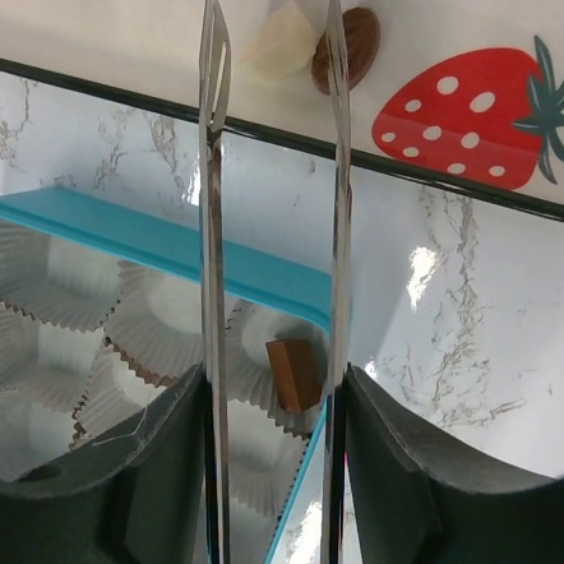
Question: If the camera rolled a full turn around its lens axis, which side of the image would the white strawberry-printed tray near (545,107) be on, right or left?
Answer: Right

Question: From the viewpoint of someone looking back toward the camera, is the marble on their right or left?
Answer: Left

Question: Turning the camera which way, right or left, would succeed in moving the marble toward the centre of the frame?
Answer: Right

